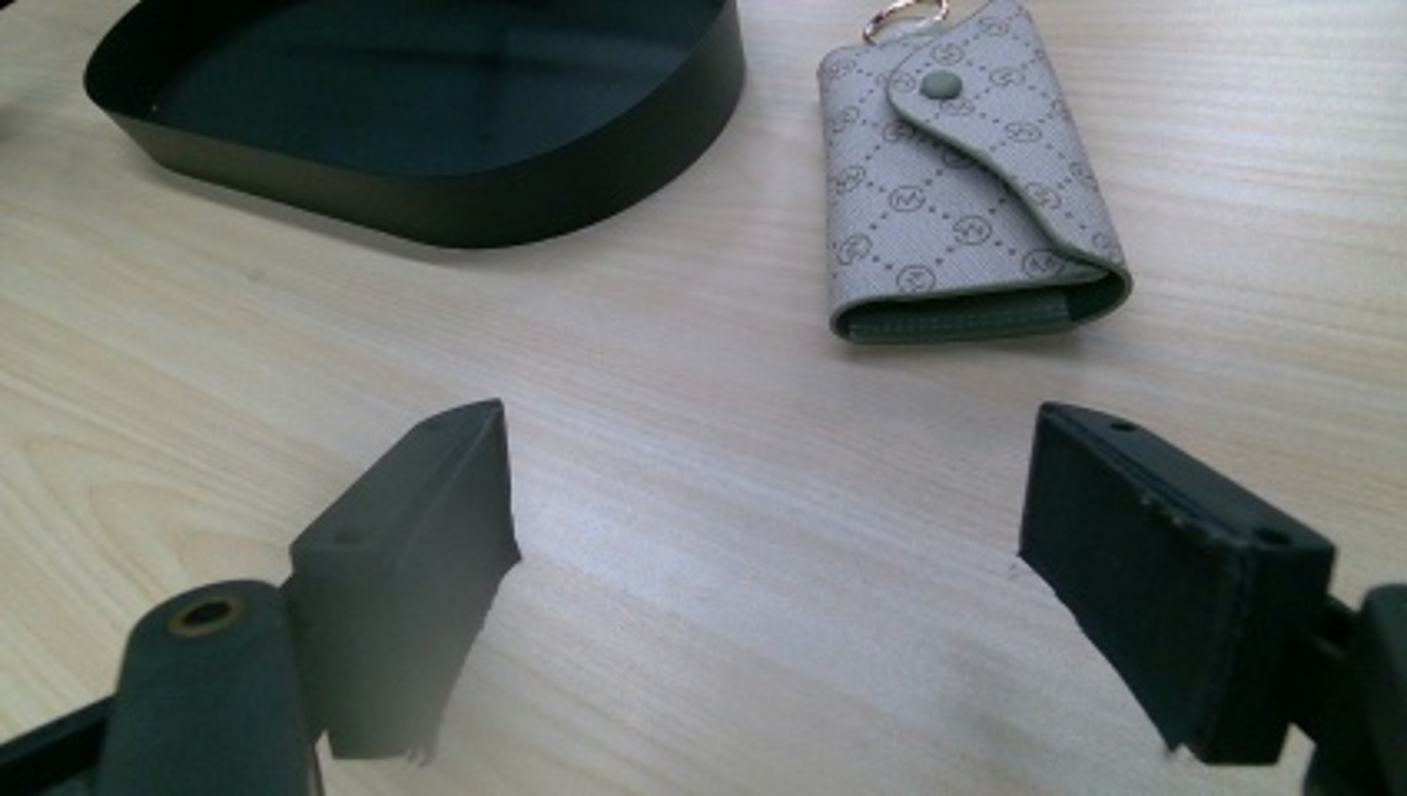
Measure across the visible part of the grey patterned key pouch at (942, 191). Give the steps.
True span ≈ 6.1 cm
Opposite edges: (832, 226), (1082, 148)
Span in pixels = √((1082 − 832)² + (226 − 148)²) = 262 px
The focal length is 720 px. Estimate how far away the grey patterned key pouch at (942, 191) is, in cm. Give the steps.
Depth = focal length × true span ÷ span in pixels = 720 × 6.1 ÷ 262 = 16.8 cm
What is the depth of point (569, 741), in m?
0.14
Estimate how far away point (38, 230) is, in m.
0.29
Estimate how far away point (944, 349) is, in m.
0.17
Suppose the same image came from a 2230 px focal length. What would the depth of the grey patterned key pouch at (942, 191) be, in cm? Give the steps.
Depth = focal length × true span ÷ span in pixels = 2230 × 6.1 ÷ 262 = 51.9 cm
